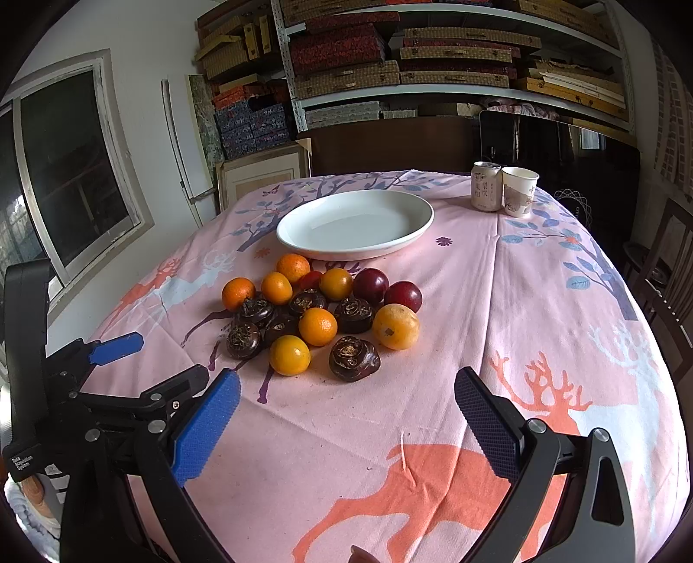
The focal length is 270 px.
From this vantage point, how far off is the paper cup at (518, 192)? Roughly is fine.

38 cm

Depth of the empty white plate at (354, 224) from the viewer? Roughly is fine.

45 cm

point (406, 128) further from lens than the drink can at (486, 186)

yep

Does the gap between the lens and point (312, 169) exceed 200 cm?

nope

In this picture, how far from the camera is point (294, 180)? Roughly is fine.

78 cm

For my depth test, please say which of point (416, 290) and point (467, 181) is the farther object.

point (467, 181)

